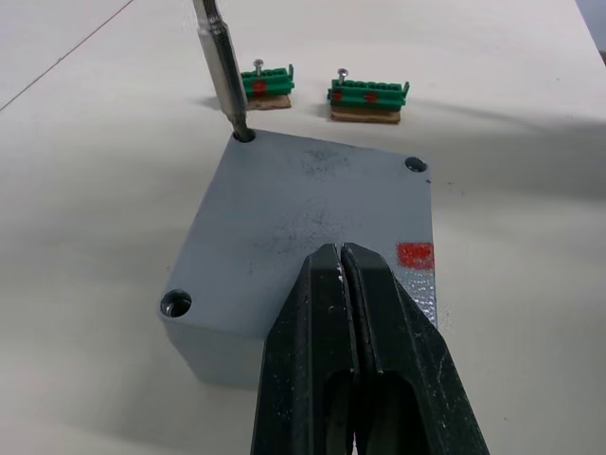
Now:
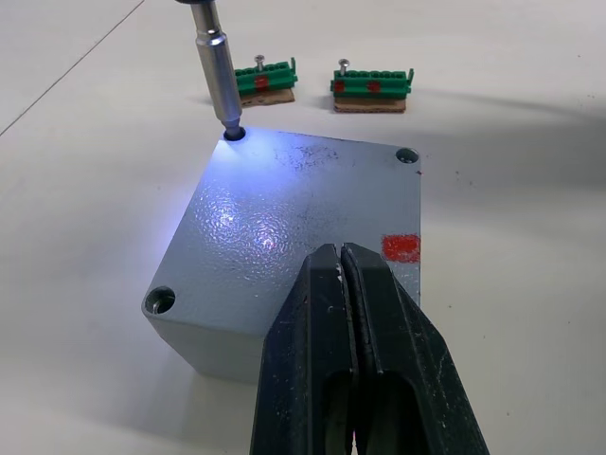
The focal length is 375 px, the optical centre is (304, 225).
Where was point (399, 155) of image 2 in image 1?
[407, 164]
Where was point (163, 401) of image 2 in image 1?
[162, 409]
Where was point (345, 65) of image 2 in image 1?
[343, 75]
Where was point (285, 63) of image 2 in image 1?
[283, 70]
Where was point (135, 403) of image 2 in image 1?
[133, 411]
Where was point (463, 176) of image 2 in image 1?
[456, 188]
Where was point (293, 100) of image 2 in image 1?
[289, 106]
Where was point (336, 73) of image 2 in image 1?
[334, 82]
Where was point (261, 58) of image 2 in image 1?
[260, 63]
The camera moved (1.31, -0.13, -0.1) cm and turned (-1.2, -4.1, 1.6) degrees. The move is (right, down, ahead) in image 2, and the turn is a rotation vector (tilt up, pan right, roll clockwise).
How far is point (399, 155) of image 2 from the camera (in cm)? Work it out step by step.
Match in image 1: (407, 164)
Lens distortion: small
Corrected for the turn = (407, 164) rotated by (1.2, 4.1, -1.6) degrees = (435, 151)
Parallax in x = 435 - 399 = 36 px
Pixels from centre = 435 - 304 = 131 px
Depth = (focal length * move right - pixels from centre * move ahead) / parallax = (375 * 1.31 - 131 * (-0.1)) / 36 = (491.25 - (-13.1)) / 36 = 504.35 / 36 = 14.0 cm
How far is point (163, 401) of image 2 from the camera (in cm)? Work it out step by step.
Match in image 1: (162, 409)
Lens distortion: small
Corrected for the turn = (162, 409) rotated by (1.2, 4.1, -1.6) degrees = (198, 399)
Parallax in x = 198 - 163 = 35 px
Pixels from centre = 198 - 304 = -106 px
Depth = (focal length * move right - pixels from centre * move ahead) / parallax = (375 * 1.31 - (-106) * (-0.1)) / 35 = (491.25 - 10.6) / 35 = 480.65 / 35 = 13.7 cm
